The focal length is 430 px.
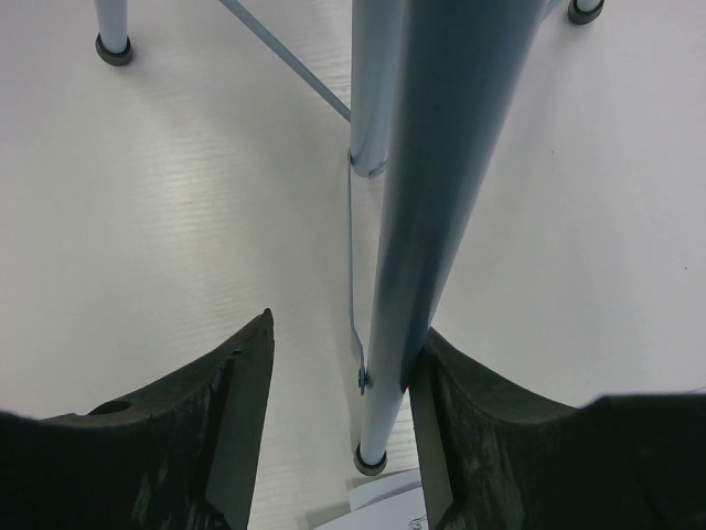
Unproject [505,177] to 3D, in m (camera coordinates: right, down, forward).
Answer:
(0.096, -0.058, 0.277)

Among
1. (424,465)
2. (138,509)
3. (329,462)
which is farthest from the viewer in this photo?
(329,462)

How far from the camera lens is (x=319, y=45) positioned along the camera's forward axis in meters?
0.28

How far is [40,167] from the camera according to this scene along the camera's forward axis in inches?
10.79

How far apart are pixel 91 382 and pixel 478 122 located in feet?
0.98

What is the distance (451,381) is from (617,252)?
0.793 feet

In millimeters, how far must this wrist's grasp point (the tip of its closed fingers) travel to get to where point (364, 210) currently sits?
139

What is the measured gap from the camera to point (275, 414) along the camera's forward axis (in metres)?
0.27

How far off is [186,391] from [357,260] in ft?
0.64

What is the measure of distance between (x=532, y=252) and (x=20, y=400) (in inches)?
13.24

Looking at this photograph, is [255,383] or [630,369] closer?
[255,383]

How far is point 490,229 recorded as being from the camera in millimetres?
276

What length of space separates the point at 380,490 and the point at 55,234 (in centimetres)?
26.1

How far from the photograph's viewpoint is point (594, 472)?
0.04 m

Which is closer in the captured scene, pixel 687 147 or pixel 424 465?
pixel 424 465

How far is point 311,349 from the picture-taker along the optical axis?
0.27 metres

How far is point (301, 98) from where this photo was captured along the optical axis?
27.8cm

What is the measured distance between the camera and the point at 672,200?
0.28 metres

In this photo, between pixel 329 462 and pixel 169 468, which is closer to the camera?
pixel 169 468

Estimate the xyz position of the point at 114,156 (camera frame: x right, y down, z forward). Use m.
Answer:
(-0.155, -0.071, 0.275)

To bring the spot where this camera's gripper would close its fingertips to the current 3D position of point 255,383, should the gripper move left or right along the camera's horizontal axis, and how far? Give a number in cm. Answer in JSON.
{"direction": "left", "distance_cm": 2.2}

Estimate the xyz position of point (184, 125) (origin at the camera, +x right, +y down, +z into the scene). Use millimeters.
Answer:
(-110, -91, 276)

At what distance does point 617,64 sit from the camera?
0.922 ft

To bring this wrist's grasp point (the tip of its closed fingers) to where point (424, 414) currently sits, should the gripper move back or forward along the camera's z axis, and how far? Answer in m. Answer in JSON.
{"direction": "back", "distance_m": 0.039}

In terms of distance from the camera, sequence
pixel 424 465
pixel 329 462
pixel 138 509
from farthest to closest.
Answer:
1. pixel 329 462
2. pixel 424 465
3. pixel 138 509

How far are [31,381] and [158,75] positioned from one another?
21.0 cm

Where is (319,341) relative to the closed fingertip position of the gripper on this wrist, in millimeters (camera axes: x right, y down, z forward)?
(-17, 27, 123)
